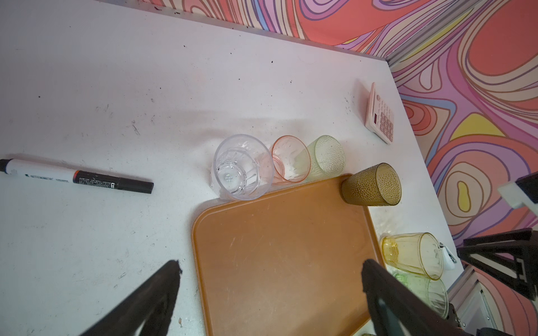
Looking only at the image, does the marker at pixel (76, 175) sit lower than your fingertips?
no
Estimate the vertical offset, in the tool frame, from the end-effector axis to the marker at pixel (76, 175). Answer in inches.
down 0.9
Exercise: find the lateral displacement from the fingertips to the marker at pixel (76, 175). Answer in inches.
left 9.0
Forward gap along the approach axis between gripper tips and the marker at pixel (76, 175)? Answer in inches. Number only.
5.4
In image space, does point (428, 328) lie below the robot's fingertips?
yes
